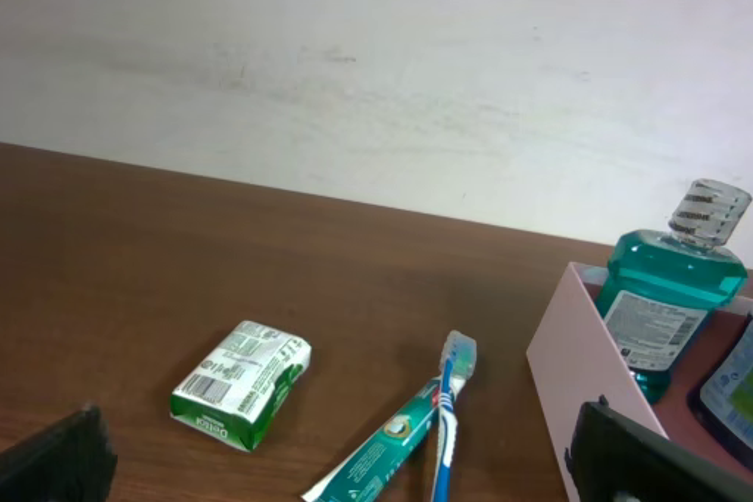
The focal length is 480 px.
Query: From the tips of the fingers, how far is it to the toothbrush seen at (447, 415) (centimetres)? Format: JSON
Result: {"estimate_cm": 22.4}
